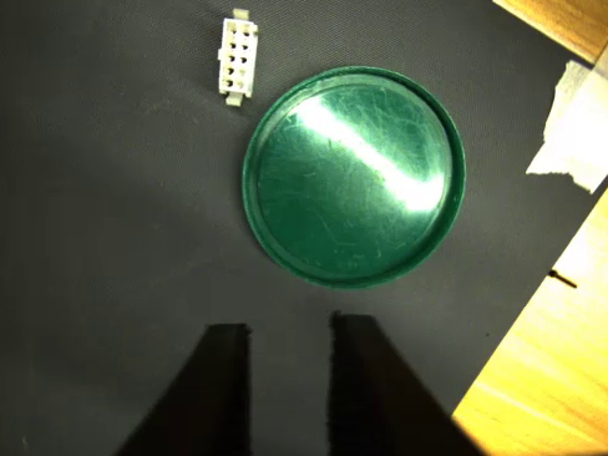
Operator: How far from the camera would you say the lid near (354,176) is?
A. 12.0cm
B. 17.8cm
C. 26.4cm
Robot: C.
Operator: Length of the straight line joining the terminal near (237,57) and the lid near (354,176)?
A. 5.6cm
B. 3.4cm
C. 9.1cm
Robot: A.
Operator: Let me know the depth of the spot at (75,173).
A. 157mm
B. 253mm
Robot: B.
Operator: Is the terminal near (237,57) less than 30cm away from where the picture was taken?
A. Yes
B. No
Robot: A.
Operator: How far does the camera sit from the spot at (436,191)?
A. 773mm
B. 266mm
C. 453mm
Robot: B.
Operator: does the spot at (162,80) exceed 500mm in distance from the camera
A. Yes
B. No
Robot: B.
